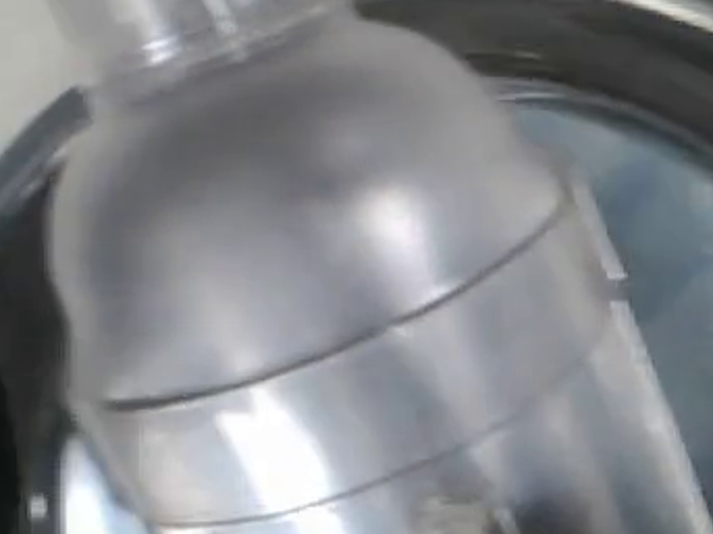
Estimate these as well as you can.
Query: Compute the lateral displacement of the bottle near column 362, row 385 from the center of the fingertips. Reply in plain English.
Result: To line the gripper up with the bottle, it needs to move 0.8 cm left.
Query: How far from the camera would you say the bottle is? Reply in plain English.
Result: Along the camera's viewing axis, the bottle is 13.0 cm out.
